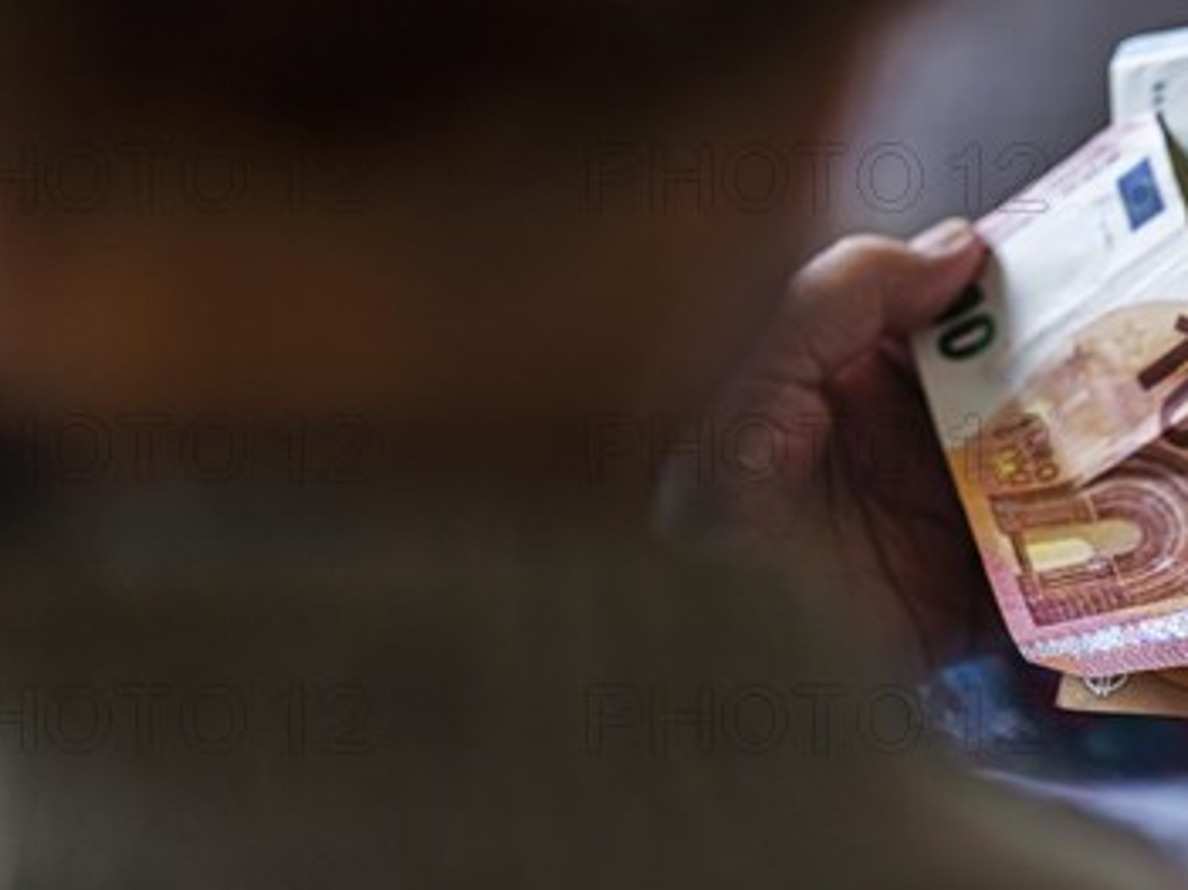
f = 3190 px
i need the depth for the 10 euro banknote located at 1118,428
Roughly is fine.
65 centimetres
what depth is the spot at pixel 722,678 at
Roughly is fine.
44 centimetres
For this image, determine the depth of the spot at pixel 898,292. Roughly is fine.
69 centimetres
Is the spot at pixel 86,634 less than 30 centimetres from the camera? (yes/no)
no
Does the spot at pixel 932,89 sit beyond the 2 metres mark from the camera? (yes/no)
no
